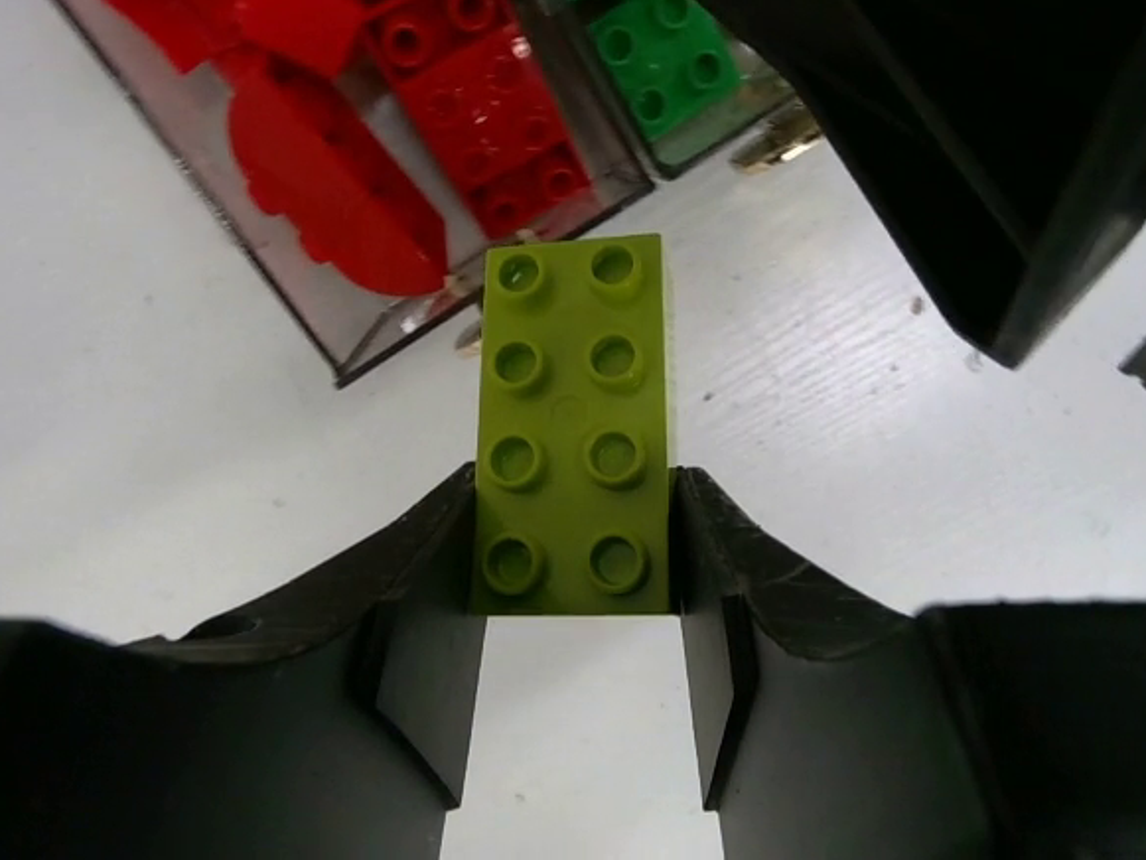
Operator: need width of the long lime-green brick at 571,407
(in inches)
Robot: My estimate is 1.2 inches.
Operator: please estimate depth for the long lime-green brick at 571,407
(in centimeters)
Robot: I'd estimate 12.5 centimeters.
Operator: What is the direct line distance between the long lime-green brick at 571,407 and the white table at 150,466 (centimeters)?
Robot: Estimated: 16.9 centimeters.
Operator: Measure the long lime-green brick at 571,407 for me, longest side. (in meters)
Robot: It measures roughly 0.061 meters.
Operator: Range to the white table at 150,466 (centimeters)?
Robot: I'd say 23.0 centimeters.
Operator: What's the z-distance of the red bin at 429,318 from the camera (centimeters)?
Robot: The red bin at 429,318 sits about 17.0 centimeters away.
